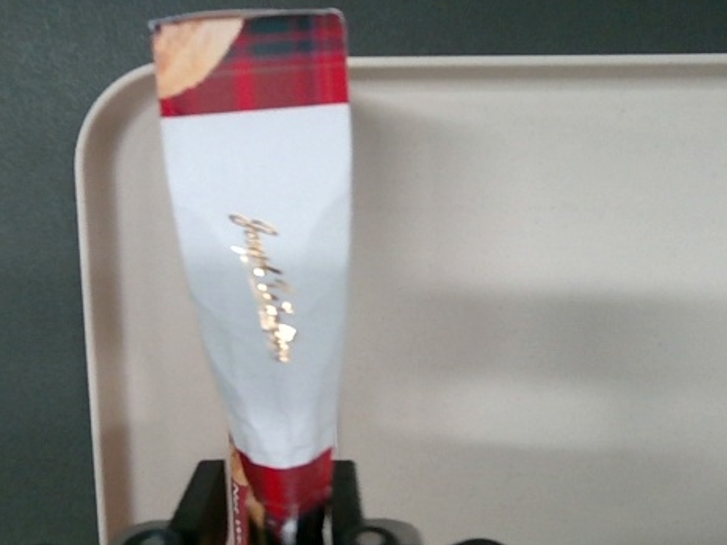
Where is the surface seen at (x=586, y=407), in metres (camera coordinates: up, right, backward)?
(-0.049, 0.080, -0.224)

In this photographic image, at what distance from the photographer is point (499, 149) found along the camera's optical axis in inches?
8.41

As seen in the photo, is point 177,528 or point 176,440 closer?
point 177,528

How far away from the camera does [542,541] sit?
0.748 feet

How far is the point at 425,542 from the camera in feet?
0.737

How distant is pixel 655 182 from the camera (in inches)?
8.61

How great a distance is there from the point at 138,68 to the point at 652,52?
0.172m

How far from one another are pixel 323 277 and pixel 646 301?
0.148 m

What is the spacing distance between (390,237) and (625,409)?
0.347 ft

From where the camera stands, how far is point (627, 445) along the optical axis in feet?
0.744

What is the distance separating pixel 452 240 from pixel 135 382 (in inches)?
4.86

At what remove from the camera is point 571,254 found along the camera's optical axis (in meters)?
0.219

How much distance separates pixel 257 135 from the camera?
0.116 meters

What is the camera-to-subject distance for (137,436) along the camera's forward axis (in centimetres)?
21.3

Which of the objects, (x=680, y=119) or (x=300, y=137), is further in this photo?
(x=680, y=119)

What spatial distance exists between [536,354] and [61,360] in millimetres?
171

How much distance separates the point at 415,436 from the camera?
0.221 m

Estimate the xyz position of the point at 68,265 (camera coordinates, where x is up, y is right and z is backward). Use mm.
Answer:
(3, -105, -207)

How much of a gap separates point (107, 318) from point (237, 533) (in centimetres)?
10.1

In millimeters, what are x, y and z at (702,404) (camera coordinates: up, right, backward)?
(-48, 122, -227)

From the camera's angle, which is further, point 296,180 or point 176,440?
point 176,440
